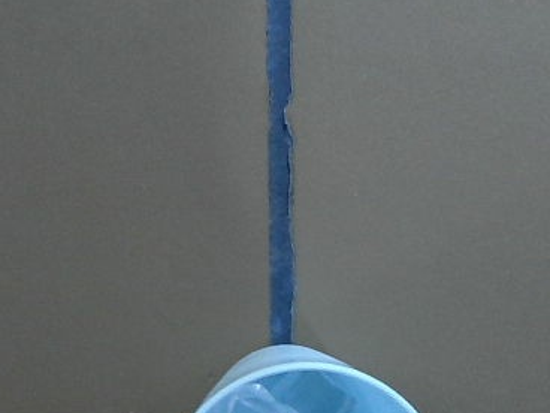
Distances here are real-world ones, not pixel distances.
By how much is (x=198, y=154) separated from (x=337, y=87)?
2.31 inches

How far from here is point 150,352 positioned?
25.9 cm

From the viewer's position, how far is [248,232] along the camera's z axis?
262 mm

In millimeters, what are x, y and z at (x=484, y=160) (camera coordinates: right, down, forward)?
(81, -17, 267)

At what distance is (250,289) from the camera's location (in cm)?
26.2

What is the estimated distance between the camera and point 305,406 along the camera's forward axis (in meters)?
0.255

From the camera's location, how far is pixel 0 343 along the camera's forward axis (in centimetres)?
25.6

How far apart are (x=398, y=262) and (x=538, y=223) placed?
5.7cm

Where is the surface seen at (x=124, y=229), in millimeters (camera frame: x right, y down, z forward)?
(-57, 9, 260)

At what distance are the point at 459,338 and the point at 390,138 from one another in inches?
3.21

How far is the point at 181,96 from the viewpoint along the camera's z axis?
26.1cm

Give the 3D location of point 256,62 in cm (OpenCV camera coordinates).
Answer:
(-0.7, -5.4, 26.3)

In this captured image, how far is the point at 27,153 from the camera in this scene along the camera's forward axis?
25.8 cm

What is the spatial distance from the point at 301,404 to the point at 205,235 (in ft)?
0.238

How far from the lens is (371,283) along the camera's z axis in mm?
264

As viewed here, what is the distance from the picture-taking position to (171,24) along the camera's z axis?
262 millimetres

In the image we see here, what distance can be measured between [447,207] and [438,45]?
0.062 m

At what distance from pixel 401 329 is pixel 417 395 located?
26 millimetres
